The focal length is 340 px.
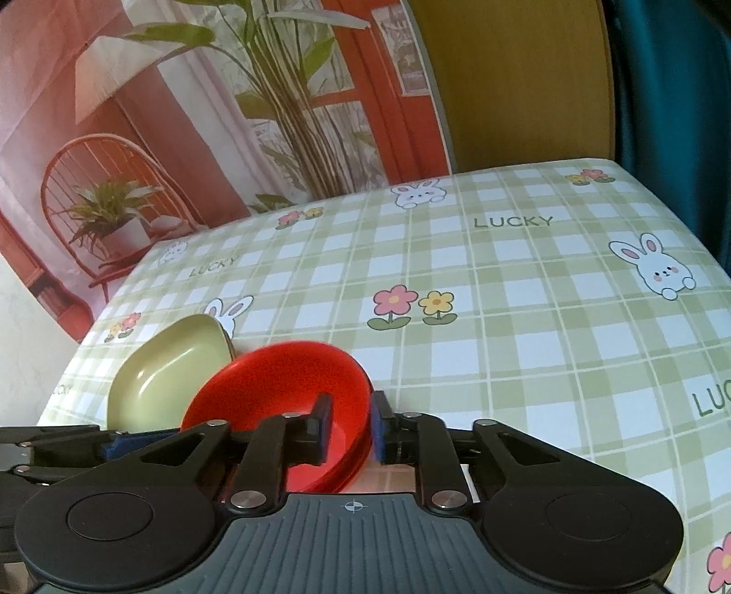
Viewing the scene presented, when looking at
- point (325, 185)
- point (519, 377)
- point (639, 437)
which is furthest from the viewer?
point (325, 185)

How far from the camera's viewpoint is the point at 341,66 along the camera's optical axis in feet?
1.344

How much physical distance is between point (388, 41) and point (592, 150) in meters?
0.376

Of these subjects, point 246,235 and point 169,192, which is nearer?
point 246,235

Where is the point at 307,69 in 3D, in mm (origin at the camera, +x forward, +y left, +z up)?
(415, 74, 378)

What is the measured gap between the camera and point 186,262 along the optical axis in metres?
0.535

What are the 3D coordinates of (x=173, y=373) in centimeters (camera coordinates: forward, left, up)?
(31.0, 18.4, -5.4)

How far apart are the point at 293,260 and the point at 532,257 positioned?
280 millimetres

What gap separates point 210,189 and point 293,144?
20.1 centimetres

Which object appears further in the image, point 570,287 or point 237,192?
point 237,192

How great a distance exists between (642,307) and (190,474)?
1.061 feet

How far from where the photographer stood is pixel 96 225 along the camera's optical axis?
629 millimetres

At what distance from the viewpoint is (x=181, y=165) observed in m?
0.549

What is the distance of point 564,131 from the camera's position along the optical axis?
0.426 metres

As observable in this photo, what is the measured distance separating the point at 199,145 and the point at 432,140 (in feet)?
1.341

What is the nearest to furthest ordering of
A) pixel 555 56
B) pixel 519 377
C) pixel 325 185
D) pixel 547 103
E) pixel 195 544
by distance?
pixel 195 544 → pixel 519 377 → pixel 555 56 → pixel 547 103 → pixel 325 185

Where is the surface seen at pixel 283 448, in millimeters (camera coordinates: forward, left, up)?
(81, 18, -32)

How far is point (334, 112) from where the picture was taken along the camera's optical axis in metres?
0.469

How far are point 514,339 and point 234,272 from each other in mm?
368

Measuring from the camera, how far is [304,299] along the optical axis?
36.2 centimetres

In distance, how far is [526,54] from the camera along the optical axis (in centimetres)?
35.4

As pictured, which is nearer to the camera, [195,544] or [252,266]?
[195,544]

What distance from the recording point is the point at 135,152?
0.507 m
